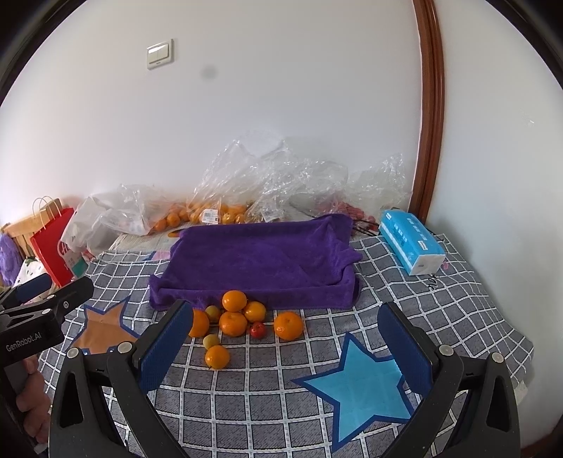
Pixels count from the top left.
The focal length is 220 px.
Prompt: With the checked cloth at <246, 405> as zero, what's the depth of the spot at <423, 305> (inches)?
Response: 4.3 in

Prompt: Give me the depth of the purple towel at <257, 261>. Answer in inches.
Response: 16.7 in

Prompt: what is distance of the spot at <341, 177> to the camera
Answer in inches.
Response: 17.3 in

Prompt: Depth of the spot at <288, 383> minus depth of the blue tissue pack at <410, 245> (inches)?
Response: -5.6 in

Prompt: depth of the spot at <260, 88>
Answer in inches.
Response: 18.4 in

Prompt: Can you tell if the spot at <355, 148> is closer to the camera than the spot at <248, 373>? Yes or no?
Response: no

